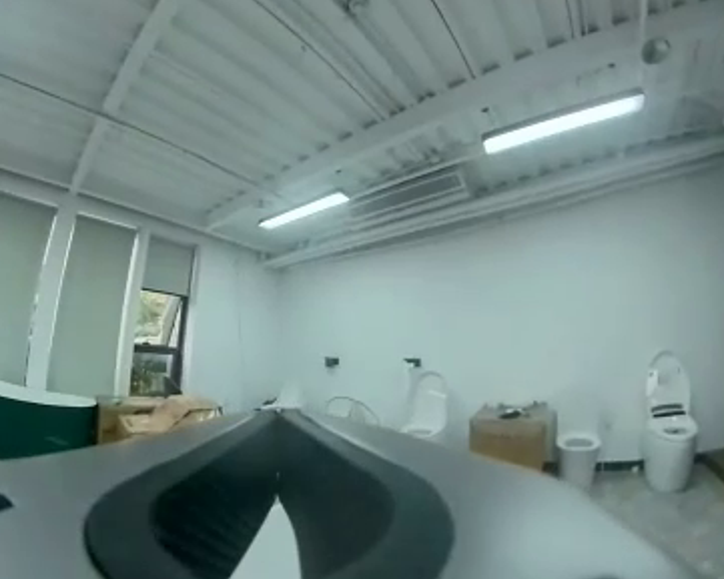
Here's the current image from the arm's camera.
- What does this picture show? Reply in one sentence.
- A wide-angle view of a white-walled room with toilets and cardboard boxes along the wall, windows on the left and long lights on the ceiling, with part of the gripper in the foreground.
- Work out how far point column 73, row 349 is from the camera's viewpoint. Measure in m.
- 2.2m
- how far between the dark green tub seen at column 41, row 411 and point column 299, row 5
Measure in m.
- 3.4m
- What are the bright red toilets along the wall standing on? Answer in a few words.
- The toilets are white; they're on the floor.
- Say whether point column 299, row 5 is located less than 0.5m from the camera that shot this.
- no
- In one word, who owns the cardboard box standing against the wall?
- Unknown
